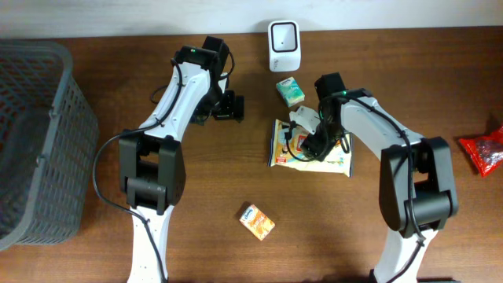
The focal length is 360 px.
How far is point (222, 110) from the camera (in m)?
0.834
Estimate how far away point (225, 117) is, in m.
0.841
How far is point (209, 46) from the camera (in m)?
0.759
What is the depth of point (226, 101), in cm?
84.3
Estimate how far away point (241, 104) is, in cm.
85.8
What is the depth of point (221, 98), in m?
0.813
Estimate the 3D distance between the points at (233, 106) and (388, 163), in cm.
42.1
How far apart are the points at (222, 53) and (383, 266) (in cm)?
53.3
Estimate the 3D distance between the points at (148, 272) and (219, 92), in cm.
39.2
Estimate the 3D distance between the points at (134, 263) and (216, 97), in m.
0.373
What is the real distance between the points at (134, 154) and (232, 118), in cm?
33.2
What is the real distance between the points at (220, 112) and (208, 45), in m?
0.154
